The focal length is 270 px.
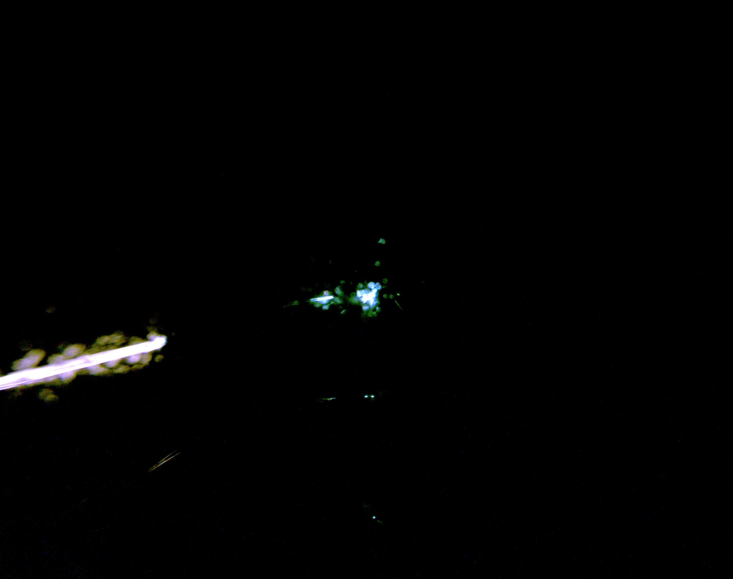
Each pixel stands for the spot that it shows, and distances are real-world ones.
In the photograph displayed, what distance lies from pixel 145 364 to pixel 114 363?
16.8 inches

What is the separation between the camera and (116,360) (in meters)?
4.15

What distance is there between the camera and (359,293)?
6179 centimetres

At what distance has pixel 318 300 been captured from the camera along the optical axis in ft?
110

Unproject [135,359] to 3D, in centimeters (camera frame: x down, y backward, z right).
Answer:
(109, -422, -363)

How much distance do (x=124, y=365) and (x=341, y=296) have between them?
29.9m

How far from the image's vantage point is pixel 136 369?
4.25 m

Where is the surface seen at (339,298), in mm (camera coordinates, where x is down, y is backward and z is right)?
(1334, -34006, -4028)

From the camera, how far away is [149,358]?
4253 mm

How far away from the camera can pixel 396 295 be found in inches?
1700

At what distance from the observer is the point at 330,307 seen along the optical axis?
111ft

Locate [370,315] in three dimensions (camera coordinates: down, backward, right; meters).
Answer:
(1.57, -15.64, -0.06)

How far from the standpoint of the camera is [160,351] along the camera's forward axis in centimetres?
434

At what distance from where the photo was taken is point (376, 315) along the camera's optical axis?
15.9 meters
